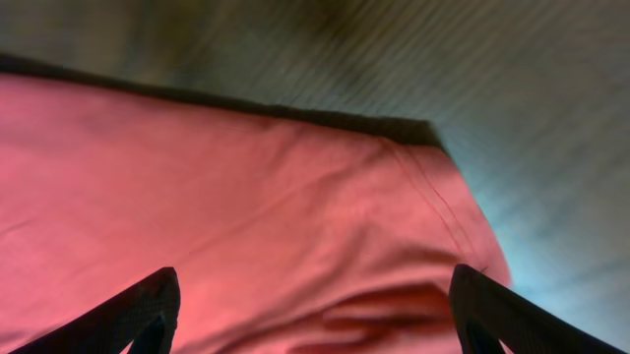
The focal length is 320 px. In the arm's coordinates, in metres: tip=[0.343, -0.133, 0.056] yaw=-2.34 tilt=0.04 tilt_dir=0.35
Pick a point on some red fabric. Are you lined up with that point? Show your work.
Red fabric: at (313, 222)
Where the gripper would land: (318, 193)
Offset right in the image ≈ -0.002 m
Offset up in the image ≈ -0.016 m
Image right, in the arm's axes = (cos(yaw), sin(yaw)) = (cos(-2.34), sin(-2.34)) = (-0.696, -0.718)
Image up, in the arm's axes = (-sin(yaw), cos(yaw)) = (0.718, -0.696)
Move = offset right * image right + offset up * image up = -0.002 * (-0.696, -0.718) + (-0.016) * (0.718, -0.696) = (-0.010, 0.013) m
New position = tip + move = (0.343, -0.133) + (-0.010, 0.013) = (0.333, -0.120) m
Length of the move = sqrt((-0.010)^2 + 0.013^2) = 0.016 m
Lined up (within 0.02 m)? 0.016 < 0.02, so yes
